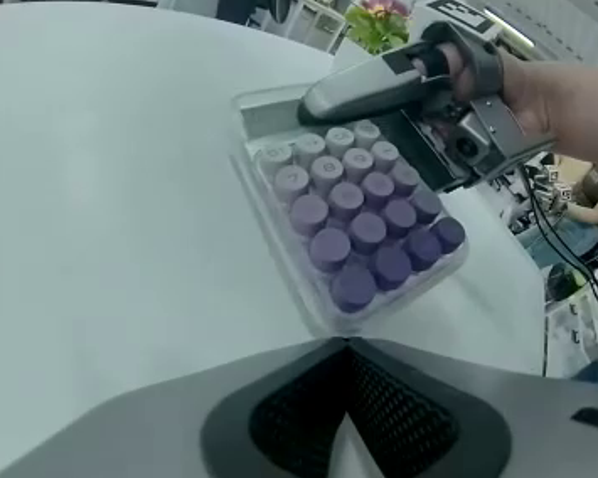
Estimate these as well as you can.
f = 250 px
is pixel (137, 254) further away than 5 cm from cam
yep
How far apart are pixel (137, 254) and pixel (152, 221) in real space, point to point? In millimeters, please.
approx. 20 mm
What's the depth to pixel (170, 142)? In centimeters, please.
approx. 15.5 cm
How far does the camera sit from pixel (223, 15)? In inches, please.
approx. 53.8 in
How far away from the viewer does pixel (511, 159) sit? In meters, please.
approx. 0.131 m
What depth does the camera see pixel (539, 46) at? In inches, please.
approx. 100.7 in
